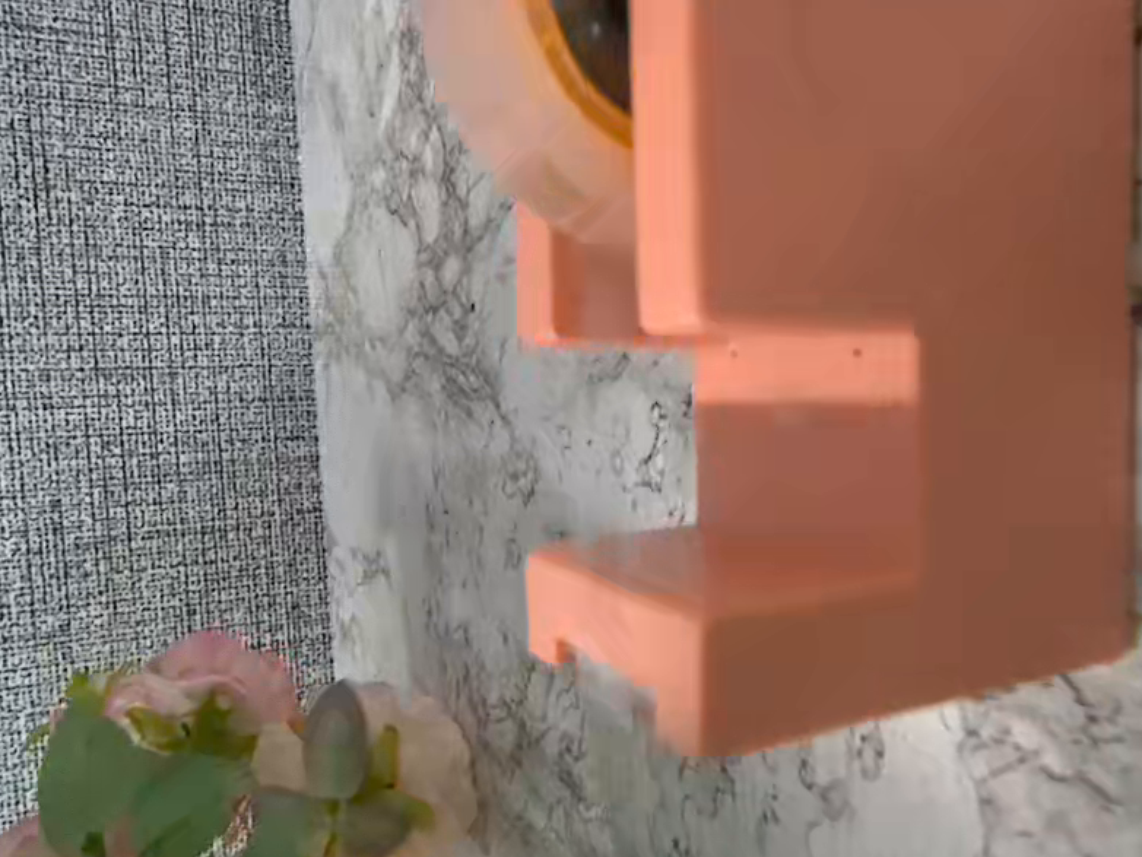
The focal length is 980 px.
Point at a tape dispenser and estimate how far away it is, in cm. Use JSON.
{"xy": [857, 244], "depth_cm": 9.3}
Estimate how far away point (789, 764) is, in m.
0.183
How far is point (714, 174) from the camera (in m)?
0.086
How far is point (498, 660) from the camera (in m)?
0.337
